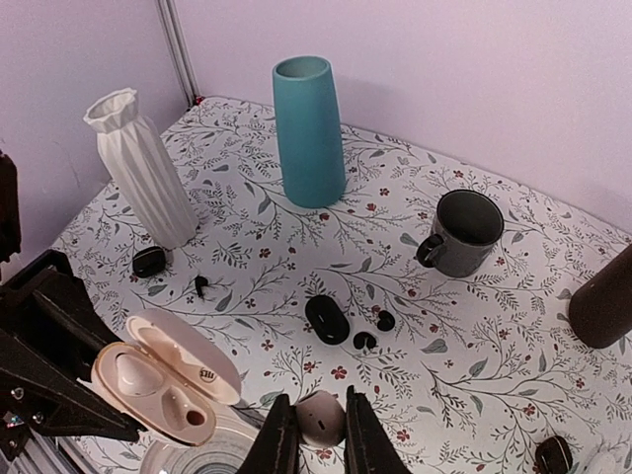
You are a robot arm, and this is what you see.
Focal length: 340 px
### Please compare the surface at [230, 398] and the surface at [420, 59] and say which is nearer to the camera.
The surface at [230, 398]

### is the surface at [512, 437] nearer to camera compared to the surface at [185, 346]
No

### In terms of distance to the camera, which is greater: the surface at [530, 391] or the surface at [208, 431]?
The surface at [530, 391]

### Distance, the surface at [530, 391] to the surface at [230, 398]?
38.6 cm

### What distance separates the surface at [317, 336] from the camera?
39.7 cm

